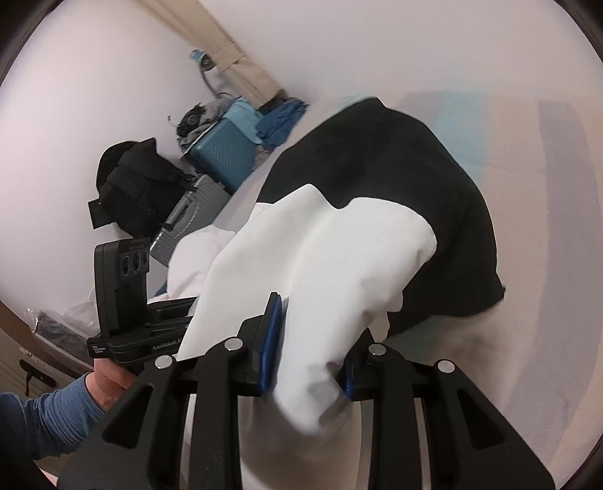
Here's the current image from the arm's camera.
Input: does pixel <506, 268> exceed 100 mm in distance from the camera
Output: Yes
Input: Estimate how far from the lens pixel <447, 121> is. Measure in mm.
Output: 453 mm
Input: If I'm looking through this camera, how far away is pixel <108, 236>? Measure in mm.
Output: 844 mm
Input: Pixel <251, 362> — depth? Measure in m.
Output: 0.074 m
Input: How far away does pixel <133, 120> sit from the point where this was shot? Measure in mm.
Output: 770 mm
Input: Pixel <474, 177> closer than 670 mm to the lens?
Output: Yes
